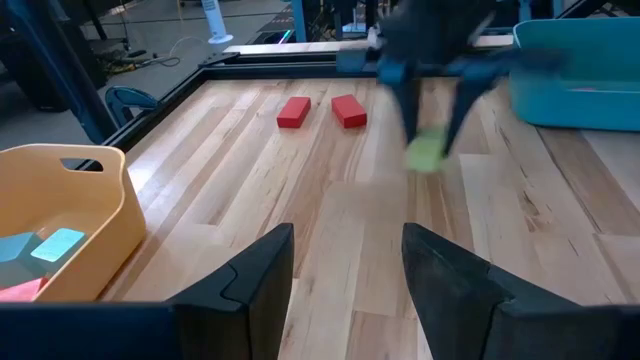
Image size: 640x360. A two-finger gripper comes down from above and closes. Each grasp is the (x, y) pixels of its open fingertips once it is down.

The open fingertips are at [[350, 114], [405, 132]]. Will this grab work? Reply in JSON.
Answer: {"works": false, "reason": "finger_hits_object"}

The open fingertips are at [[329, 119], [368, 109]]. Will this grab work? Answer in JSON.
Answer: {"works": true}

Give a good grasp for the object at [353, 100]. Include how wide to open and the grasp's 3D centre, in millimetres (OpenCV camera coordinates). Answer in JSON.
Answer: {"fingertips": [[329, 117], [367, 109]], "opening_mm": 52, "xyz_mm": [34, -91, 427]}

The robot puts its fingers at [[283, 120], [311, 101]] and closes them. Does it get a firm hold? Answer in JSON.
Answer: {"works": false, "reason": "finger_hits_object"}

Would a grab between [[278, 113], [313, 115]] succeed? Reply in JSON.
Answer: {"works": true}

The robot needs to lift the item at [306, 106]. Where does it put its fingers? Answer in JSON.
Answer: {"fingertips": [[274, 108], [313, 129]]}

